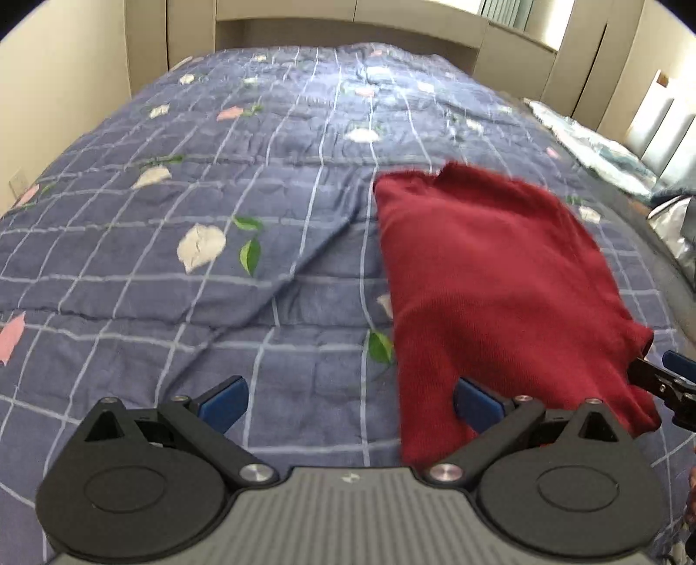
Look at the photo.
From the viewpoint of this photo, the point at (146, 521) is 3.8 cm away.
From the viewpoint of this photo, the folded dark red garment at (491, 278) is 19.0 cm away.
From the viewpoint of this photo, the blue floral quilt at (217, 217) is 27.2 cm away.
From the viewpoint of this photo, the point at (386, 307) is 24.2 cm away.
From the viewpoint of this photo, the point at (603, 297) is 22.0 cm away.
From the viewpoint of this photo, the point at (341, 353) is 21.2 cm away.
